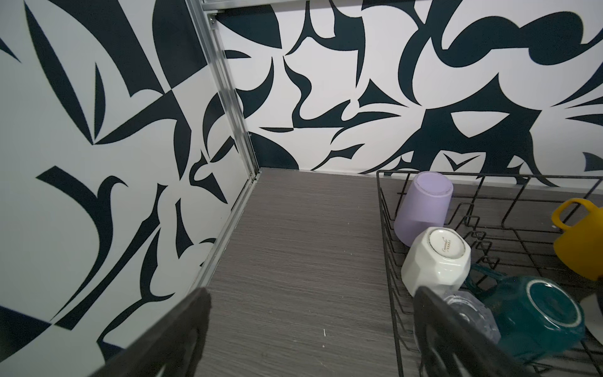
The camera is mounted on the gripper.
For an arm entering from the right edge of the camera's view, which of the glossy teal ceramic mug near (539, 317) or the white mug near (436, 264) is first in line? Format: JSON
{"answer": "the glossy teal ceramic mug"}
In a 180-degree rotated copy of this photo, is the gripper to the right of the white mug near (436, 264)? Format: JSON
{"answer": "yes"}
